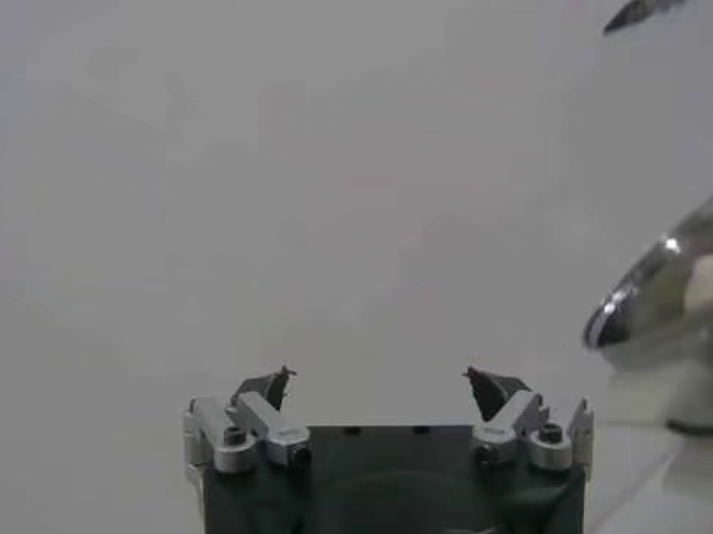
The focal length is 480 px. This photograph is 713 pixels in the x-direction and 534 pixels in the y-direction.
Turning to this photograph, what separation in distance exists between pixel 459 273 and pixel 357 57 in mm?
288

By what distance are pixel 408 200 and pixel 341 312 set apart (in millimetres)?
151

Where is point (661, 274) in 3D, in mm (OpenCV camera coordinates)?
(281, 7, 438)

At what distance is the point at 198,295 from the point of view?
1.761 ft

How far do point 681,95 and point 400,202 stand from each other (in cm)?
37.3

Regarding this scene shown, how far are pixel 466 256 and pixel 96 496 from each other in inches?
19.15

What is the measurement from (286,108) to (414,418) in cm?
38.8

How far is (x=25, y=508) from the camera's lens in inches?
19.84

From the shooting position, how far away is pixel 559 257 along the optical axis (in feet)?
1.827

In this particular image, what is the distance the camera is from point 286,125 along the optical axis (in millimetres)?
564

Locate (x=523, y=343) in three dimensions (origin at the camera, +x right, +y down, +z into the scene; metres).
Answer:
(0.191, 0.087, 0.545)

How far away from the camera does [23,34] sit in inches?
21.53

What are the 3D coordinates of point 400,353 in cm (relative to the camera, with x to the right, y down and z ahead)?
(4.9, 9.7, 54.0)

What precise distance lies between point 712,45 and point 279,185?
1.842 feet

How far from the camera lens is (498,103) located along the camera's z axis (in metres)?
0.573

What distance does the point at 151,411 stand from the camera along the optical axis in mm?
520

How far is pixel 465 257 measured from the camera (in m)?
0.554

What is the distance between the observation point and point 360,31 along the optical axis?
0.583 meters
